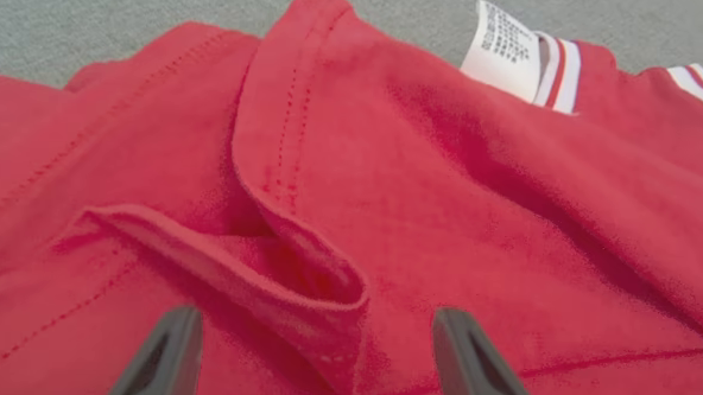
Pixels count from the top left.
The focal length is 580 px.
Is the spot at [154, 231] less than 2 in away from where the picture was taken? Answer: No.
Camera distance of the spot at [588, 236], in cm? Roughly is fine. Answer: 16 cm.
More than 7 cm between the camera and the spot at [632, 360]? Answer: Yes.
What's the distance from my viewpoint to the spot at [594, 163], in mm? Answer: 168 mm.
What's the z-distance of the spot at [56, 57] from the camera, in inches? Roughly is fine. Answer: 7 in.
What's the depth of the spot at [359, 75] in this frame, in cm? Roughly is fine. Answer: 16 cm.
